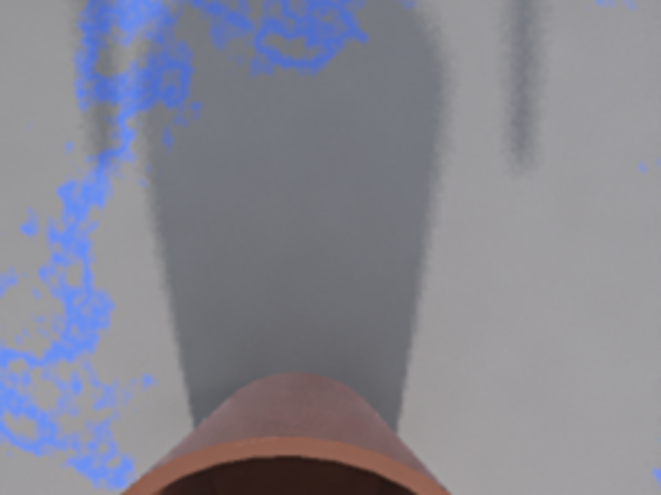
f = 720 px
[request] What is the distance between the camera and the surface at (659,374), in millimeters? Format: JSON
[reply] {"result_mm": 191}
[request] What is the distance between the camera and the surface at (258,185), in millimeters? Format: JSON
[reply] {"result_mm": 184}
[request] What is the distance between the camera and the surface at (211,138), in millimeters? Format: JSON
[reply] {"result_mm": 183}
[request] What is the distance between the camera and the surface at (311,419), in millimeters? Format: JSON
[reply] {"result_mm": 119}
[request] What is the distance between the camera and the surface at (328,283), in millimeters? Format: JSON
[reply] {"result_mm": 186}
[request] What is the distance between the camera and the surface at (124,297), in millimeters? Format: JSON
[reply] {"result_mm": 185}
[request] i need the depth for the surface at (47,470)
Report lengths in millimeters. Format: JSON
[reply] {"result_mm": 188}
